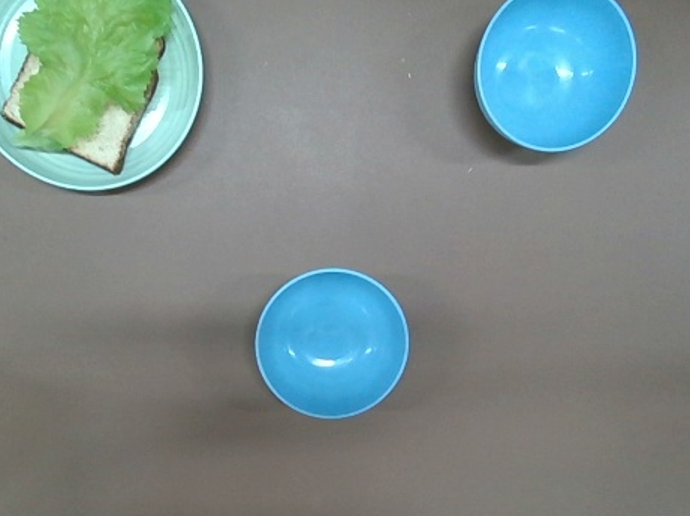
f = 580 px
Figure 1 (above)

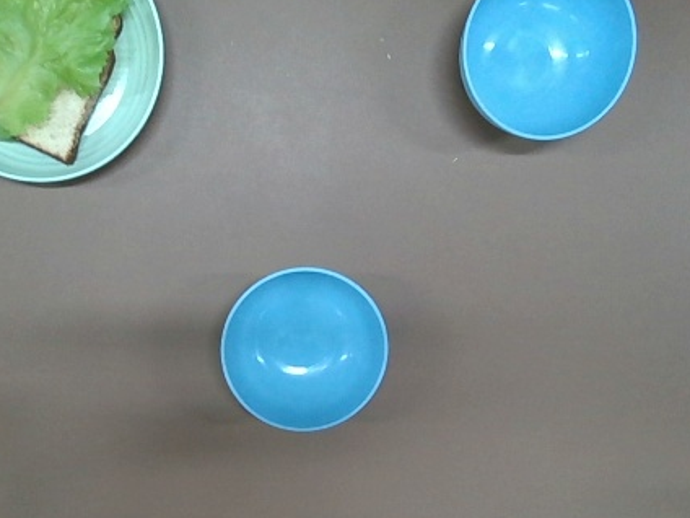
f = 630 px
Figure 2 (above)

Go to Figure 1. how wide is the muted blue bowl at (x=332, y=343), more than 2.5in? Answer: Yep.
